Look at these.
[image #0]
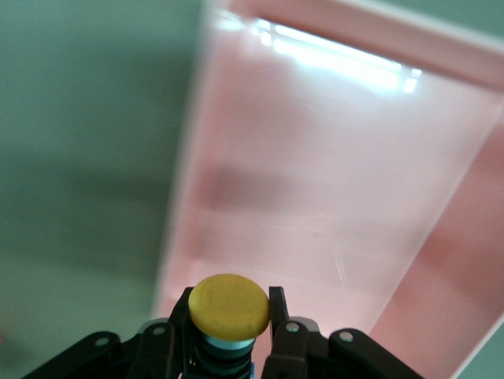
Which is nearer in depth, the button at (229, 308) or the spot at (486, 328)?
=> The button at (229, 308)
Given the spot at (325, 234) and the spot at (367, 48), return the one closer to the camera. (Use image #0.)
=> The spot at (367, 48)
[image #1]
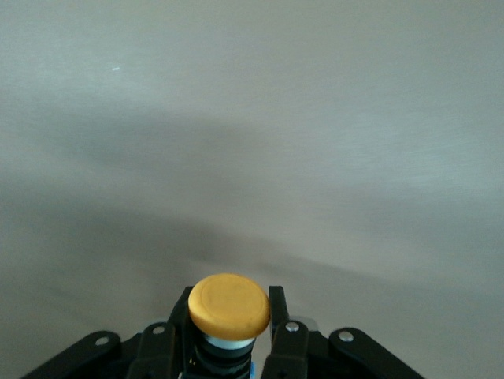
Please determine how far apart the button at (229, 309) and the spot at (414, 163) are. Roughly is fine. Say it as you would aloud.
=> One hundred fifty-eight millimetres
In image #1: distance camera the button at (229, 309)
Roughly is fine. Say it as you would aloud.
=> One hundred thirty-three millimetres
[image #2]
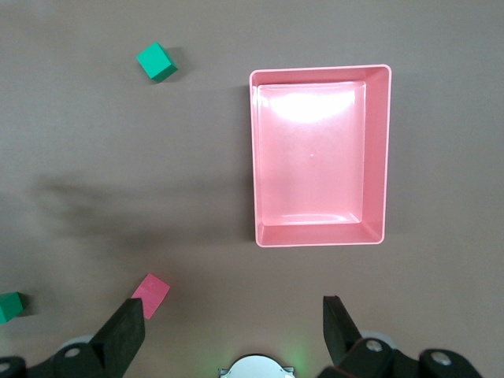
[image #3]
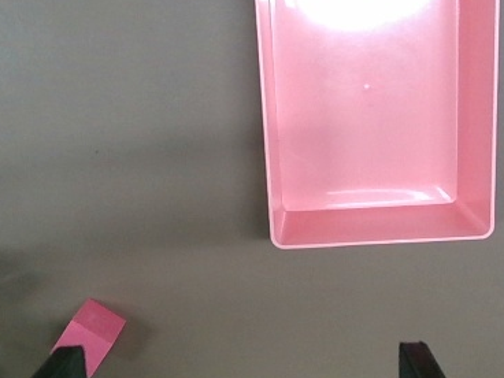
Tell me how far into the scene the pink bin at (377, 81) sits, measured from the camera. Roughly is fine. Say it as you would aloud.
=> Six hundred twenty-two millimetres
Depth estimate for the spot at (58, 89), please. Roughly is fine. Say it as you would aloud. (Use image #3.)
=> Six hundred fifty-six millimetres
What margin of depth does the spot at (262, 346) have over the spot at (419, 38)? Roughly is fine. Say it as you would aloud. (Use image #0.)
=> One hundred forty-two millimetres
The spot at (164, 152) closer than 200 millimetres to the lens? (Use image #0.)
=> No
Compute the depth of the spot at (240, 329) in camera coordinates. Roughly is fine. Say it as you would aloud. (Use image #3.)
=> Seven hundred twenty-six millimetres
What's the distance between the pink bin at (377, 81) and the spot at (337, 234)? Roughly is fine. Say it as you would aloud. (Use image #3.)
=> One hundred ninety millimetres
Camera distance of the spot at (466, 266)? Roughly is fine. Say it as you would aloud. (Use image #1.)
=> Two hundred sixteen millimetres
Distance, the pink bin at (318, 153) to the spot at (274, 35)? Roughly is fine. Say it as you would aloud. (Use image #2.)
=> Two hundred fifty-three millimetres
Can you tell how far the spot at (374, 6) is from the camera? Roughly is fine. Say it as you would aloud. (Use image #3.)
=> Five hundred ninety-nine millimetres
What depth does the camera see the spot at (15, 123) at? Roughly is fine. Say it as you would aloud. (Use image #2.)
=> Six hundred forty-eight millimetres
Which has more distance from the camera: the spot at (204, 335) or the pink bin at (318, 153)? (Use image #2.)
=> The spot at (204, 335)
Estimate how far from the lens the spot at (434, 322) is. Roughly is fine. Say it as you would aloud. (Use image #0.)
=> Two hundred sixty-eight millimetres
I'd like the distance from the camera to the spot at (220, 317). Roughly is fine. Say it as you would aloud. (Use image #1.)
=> One hundred twenty-nine millimetres
